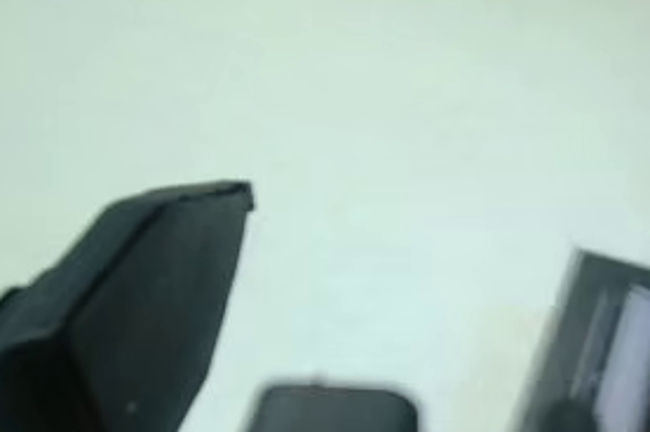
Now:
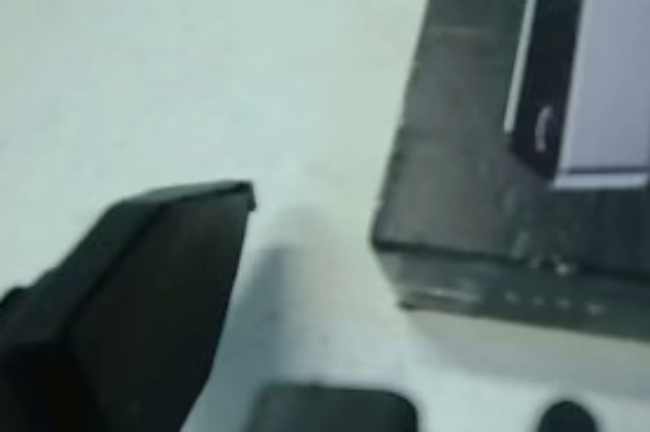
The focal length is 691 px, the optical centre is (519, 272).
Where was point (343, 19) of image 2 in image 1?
[469, 358]
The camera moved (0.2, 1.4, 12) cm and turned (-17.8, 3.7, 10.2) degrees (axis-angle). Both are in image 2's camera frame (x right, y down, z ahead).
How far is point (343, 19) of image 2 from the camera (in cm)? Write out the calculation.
In image 1: (469, 358)
Lens distortion: small
Without the rotation = (469, 358) rotated by (17.8, -3.7, -10.2) degrees = (420, 154)
Disparity in y = 154 - 19 = 135 px
Pixels from centre = 154 - 272 = -118 px
Depth = (focal length * move down - pixels from centre * move ahead) / disparity = (691 * 1.4 - (-118) * 12) / 135 = (967.4 - (-1416)) / 135 = 2383.4 / 135 = 17.7 cm
